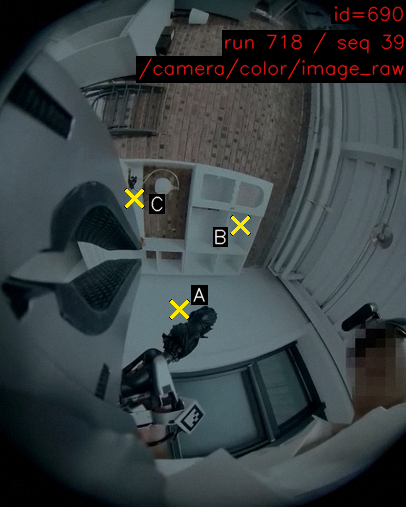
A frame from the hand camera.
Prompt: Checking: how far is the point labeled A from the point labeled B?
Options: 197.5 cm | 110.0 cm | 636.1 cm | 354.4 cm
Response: 110.0 cm

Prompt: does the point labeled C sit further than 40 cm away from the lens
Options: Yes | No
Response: Yes

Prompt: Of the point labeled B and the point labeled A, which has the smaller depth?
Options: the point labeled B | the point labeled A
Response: the point labeled A

